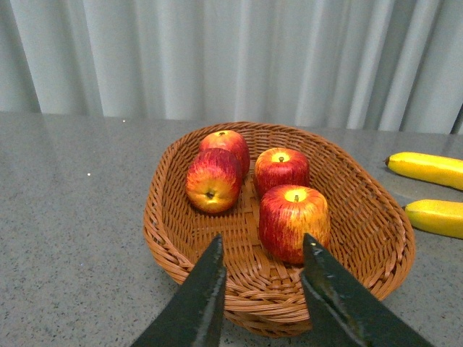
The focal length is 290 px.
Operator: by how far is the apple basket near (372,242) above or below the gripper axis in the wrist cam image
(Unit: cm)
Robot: down: 11.5
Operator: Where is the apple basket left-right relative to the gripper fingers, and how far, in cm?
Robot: right: 12.1
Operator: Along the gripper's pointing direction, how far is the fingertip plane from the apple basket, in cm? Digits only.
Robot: 12.2
